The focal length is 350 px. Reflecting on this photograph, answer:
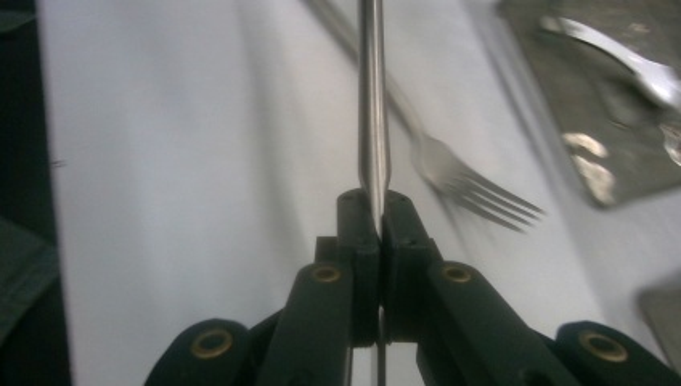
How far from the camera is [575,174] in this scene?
19.8 cm

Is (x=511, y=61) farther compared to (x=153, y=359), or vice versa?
(x=511, y=61)

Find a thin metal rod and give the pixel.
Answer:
(371,97)

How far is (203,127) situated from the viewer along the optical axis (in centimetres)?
14.7

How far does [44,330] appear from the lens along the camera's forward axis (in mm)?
147

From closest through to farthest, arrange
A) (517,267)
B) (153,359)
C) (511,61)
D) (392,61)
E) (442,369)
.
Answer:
(442,369) < (153,359) < (517,267) < (392,61) < (511,61)

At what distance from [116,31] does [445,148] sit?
16.2cm

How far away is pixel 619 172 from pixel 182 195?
8.94 inches

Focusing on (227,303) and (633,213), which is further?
(633,213)

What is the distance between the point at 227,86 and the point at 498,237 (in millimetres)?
147

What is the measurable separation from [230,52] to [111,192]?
8.1cm

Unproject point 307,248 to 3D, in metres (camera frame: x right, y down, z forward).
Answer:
(-0.013, 0.022, 0.142)

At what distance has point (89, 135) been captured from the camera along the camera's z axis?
0.440 feet

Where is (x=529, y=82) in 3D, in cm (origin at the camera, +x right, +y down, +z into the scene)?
(11.6, -6.8, 21.2)

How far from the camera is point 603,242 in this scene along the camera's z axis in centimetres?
18.8

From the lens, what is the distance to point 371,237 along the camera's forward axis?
0.078 m

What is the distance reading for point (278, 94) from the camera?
0.163 metres

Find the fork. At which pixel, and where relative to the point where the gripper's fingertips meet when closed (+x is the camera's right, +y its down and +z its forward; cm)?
[474, 188], offset (5.9, -1.1, 6.4)

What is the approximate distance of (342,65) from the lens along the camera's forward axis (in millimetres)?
178
